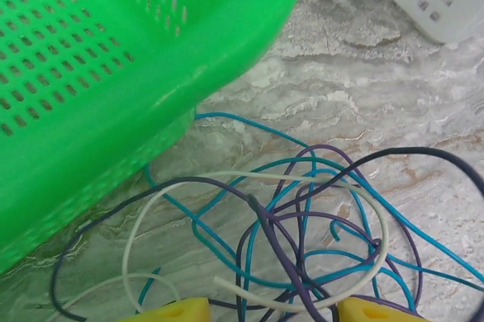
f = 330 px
[request] After a horizontal flip (left swapped with right), which half of the image would the part of the white basket at <448, 19> be in, left or right?
[reply] left
[request] If this photo were flipped top to bottom, which half would the part of the green plastic basket at <79, 134> appear in, right or left?
[reply] left
[request] Ignoring the half of the frame that the part of the white basket at <448, 19> is missing from, which half remains to look at, right or left?
[reply] right
